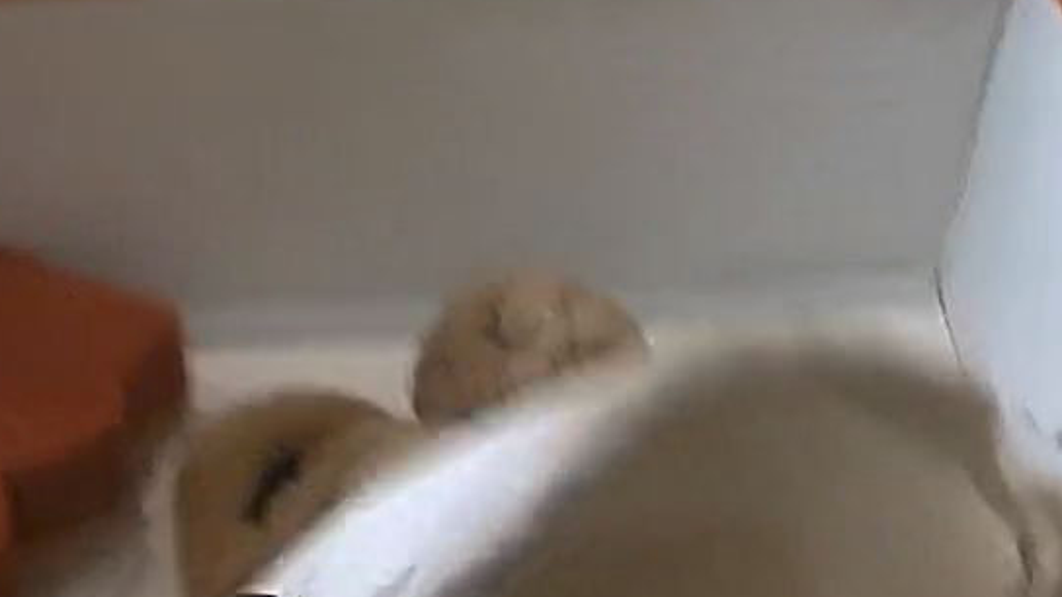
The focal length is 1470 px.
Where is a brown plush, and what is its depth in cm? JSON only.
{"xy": [514, 332], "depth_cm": 27.8}
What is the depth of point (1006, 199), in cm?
29.0
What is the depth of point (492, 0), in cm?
27.6
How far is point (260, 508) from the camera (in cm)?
28.9
